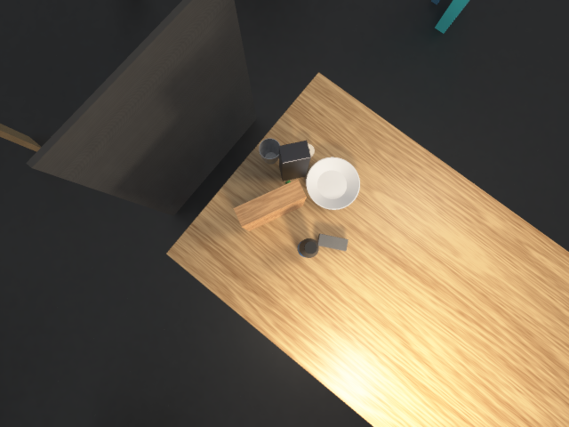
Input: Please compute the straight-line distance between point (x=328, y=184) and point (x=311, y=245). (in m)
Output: 0.245 meters.
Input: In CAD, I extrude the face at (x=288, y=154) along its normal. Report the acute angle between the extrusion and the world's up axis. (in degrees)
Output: 0 degrees.
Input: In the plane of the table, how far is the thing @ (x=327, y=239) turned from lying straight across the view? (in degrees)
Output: 12 degrees.
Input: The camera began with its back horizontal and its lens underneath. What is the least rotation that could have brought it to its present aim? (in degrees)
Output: 8 degrees.
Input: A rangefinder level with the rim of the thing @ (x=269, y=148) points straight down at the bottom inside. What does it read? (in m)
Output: 0.076 meters.
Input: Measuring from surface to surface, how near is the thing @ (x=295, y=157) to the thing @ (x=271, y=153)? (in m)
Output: 0.008 meters.
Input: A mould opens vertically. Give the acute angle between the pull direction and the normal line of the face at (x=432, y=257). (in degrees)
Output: 0 degrees.
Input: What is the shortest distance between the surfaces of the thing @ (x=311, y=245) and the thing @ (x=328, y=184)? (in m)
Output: 0.103 meters.
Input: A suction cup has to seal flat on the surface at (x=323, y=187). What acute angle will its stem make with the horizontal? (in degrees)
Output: 89 degrees.
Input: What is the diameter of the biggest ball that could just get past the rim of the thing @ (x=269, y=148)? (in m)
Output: 0.058 meters.
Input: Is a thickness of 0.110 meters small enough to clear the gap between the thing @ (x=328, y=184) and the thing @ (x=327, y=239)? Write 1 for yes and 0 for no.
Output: 0
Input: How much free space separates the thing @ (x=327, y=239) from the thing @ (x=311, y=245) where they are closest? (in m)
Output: 0.008 meters.
